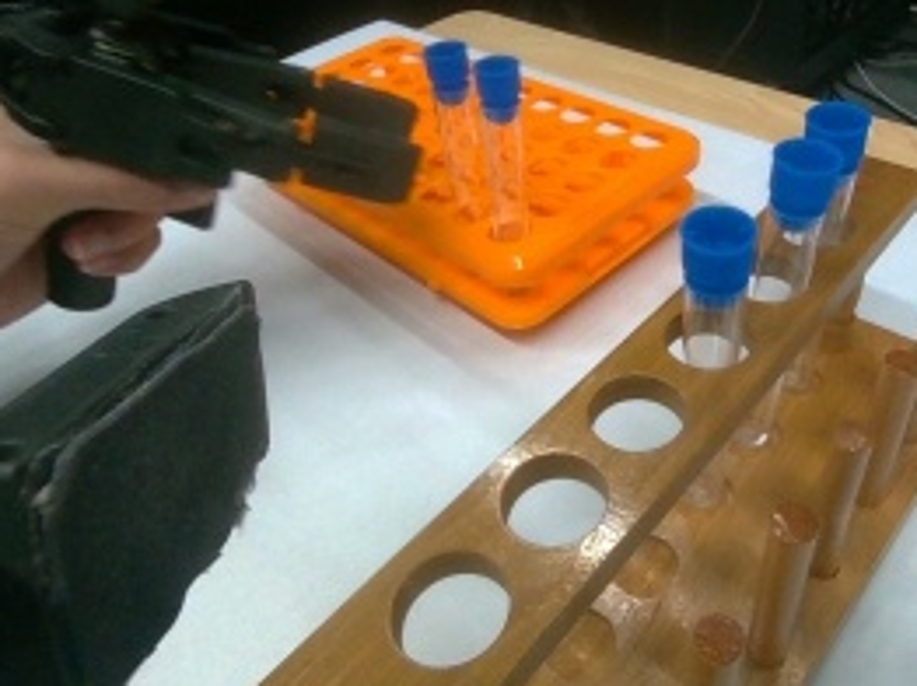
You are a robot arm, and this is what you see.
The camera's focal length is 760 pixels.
Prompt: Taking horizontal pixel position as a number rising toward the right, does the blue-capped tube at column 446, row 54 score higher than the blue cap at column 719, row 225?
[A] yes
[B] no
Response: [B]

Prompt: If this photo were rotated 180 degrees, which would then sit nearer the top edge, the blue cap at column 719, row 225 or the test tube at column 498, row 68?
[A] the test tube
[B] the blue cap
Response: [B]

Prompt: If you stuck a marker halfway between the test tube at column 498, row 68 and the blue cap at column 719, row 225, which side of the marker would the test tube at column 498, row 68 be on, left or right?
[A] right
[B] left
Response: [B]

Prompt: If the image is split into two equal columns numbered 0 and 1 from the right, which holds the orange rack at column 610, row 159, column 1 or column 0?
[A] column 0
[B] column 1
Response: [A]

